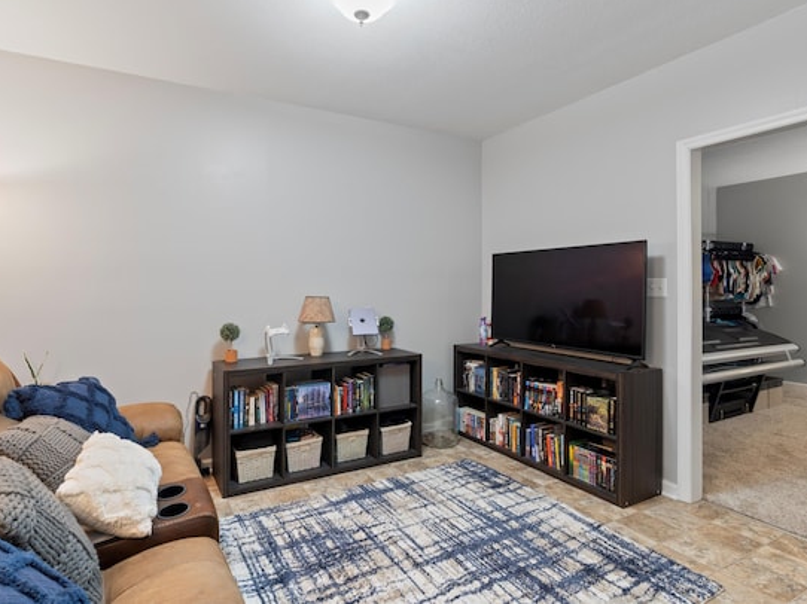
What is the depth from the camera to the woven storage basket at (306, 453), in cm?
295.1
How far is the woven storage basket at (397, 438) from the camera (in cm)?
325.1
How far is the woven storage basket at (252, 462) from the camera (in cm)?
279.1
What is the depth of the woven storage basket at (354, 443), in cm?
312.4
